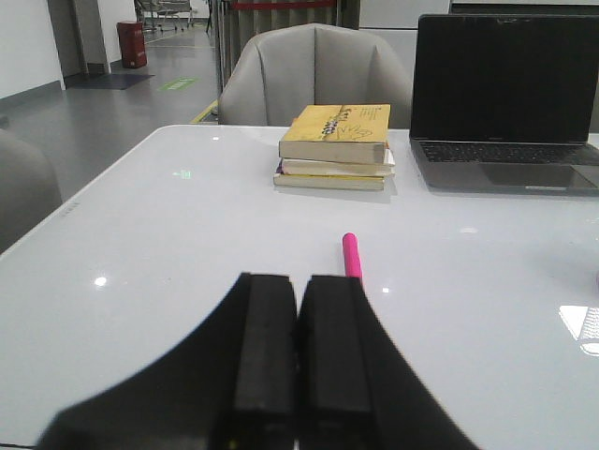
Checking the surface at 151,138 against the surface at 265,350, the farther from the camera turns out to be the surface at 151,138.
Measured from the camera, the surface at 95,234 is 20.5 inches away.
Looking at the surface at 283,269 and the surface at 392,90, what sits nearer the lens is the surface at 283,269.
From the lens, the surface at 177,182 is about 25.9 inches away.
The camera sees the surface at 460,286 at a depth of 17.0 inches.
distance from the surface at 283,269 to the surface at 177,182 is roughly 10.7 inches
